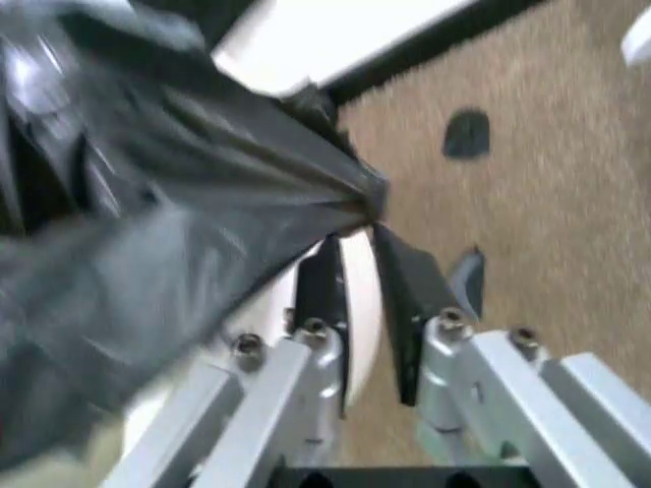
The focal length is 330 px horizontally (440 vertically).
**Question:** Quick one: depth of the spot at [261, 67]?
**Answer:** 523 millimeters from the camera.

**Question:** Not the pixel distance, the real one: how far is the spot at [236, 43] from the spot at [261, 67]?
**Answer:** That's roughly 52 millimeters.

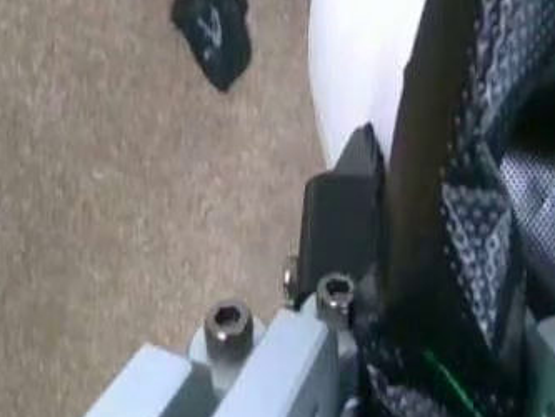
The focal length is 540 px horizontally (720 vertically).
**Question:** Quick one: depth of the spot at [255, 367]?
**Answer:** 79 millimeters from the camera.

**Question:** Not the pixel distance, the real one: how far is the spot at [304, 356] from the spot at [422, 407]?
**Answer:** That's roughly 22 millimeters.

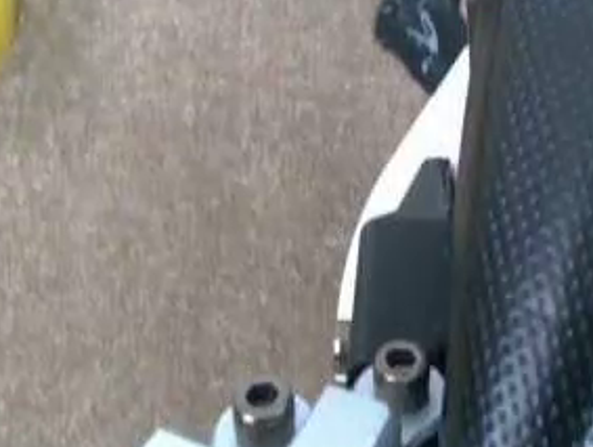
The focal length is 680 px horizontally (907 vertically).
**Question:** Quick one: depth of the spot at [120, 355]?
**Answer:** 412 millimeters from the camera.

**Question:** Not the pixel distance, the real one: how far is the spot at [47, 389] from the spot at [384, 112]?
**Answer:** That's roughly 257 millimeters.

